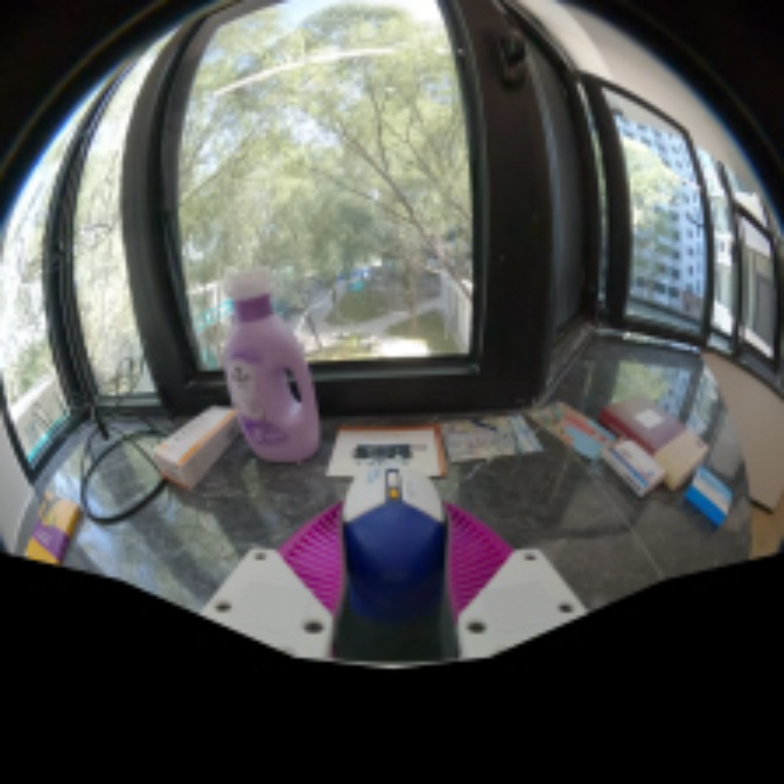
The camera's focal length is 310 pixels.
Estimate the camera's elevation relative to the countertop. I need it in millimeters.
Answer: It's 285 millimeters up.
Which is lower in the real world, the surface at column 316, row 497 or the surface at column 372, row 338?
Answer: The surface at column 316, row 497 is lower.
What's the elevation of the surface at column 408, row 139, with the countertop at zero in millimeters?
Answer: It's 461 millimeters up.
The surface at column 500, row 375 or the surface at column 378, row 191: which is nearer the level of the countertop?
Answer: It's the surface at column 500, row 375.
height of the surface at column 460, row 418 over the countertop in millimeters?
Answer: Its height is 0 millimeters.
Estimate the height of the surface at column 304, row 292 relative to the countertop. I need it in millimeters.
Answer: It's 212 millimeters up.
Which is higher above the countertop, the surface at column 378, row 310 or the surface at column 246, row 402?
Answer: It's the surface at column 378, row 310.
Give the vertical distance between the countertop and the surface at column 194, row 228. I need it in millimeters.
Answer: Its height is 372 millimeters.
